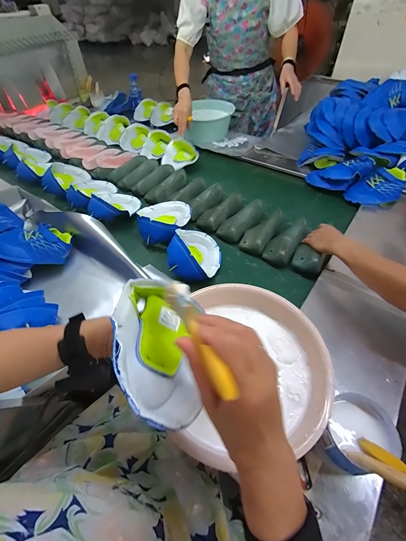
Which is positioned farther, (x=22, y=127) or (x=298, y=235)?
(x=22, y=127)

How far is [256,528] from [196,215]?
83.8 centimetres

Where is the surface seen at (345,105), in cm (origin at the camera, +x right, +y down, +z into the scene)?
(58.9, -68.1, 102.5)

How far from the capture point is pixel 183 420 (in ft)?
0.865

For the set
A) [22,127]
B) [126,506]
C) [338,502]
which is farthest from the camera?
[22,127]

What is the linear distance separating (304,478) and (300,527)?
26.8cm

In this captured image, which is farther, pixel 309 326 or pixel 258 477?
pixel 309 326

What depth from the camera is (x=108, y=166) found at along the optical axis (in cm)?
114.1

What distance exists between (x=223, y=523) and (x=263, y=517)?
11.05 inches

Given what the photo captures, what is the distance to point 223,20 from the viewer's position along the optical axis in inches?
45.09

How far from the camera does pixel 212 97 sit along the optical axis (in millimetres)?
1509

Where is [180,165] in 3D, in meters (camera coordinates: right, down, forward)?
(-0.106, -0.492, 1.167)

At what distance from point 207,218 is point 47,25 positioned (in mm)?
1826

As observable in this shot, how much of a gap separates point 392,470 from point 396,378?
25.3 centimetres

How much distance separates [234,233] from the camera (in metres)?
0.837

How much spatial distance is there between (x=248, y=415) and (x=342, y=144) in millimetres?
1219

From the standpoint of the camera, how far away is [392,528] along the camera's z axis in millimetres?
903

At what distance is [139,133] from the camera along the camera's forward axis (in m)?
1.366

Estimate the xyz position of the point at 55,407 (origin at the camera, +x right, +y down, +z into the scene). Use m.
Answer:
(-0.290, 0.270, 0.487)

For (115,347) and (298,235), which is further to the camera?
(298,235)

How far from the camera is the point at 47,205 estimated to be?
812 millimetres

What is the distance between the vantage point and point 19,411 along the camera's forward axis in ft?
1.529

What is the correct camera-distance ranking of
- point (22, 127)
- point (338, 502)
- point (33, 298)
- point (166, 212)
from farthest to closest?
point (22, 127) → point (166, 212) → point (33, 298) → point (338, 502)
